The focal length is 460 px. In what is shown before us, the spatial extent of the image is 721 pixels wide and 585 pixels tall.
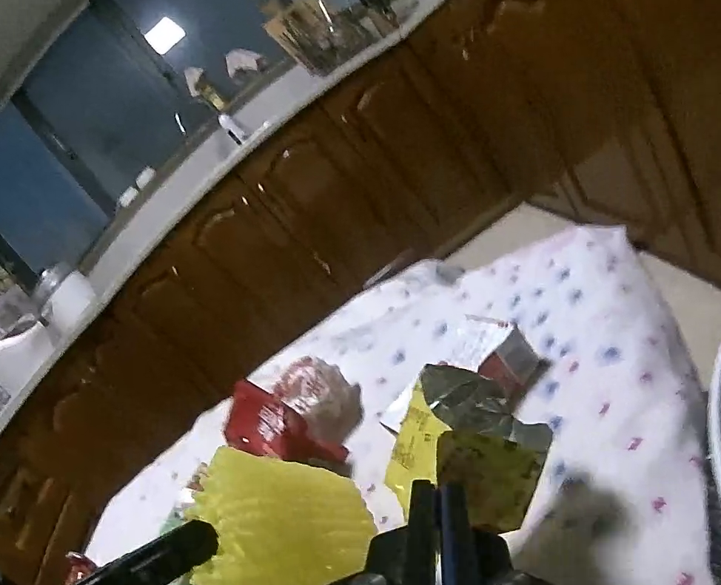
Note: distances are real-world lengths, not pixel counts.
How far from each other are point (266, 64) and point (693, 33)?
1801 mm

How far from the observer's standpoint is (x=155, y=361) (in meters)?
1.638

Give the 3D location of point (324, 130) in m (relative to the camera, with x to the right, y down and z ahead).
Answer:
(-0.131, -0.543, 1.462)

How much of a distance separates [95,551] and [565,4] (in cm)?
114.5

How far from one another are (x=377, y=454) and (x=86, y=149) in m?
2.459

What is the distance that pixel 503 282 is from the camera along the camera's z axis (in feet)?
1.067

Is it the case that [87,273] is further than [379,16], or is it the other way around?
[87,273]

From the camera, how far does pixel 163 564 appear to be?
149 mm

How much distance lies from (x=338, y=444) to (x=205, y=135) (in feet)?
6.409

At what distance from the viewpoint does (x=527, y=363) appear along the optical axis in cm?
23.6

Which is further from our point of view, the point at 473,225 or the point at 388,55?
the point at 473,225

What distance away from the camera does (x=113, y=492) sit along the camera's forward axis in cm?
104.9

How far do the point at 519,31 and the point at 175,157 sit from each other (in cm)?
167.5

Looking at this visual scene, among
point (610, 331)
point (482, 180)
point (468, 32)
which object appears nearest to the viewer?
point (610, 331)

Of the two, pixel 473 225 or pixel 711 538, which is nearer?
pixel 711 538

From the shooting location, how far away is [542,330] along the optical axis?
25.5 cm

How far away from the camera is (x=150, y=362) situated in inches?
63.90

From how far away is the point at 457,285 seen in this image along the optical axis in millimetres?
375

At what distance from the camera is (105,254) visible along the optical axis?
208.0 centimetres

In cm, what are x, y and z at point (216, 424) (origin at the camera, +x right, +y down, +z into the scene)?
(-18.4, 15.7, 53.6)

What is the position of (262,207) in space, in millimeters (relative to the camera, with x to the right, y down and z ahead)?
(-337, -296, 1527)

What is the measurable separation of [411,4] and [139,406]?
1782mm

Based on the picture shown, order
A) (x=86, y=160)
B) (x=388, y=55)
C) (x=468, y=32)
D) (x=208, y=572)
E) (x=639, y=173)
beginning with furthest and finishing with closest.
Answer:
(x=86, y=160) → (x=388, y=55) → (x=468, y=32) → (x=639, y=173) → (x=208, y=572)
